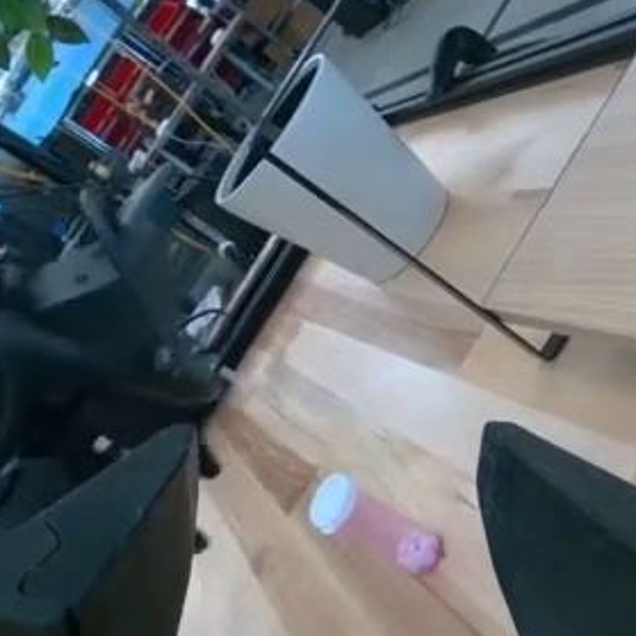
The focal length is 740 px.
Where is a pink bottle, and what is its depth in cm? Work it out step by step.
Position in the image: (349, 516)
Opposite edges: (317, 492), (433, 569)
Size in pixels = sqrt((433 - 317)^2 + (569 - 492)^2) = 139 px
Real size ≈ 6.8 cm
Depth = focal length * real size / size in pixels = 740 * 6.8 / 139 = 36.2 cm
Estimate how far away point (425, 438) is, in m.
0.417
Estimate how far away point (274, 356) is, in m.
0.714
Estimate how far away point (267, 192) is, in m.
0.524
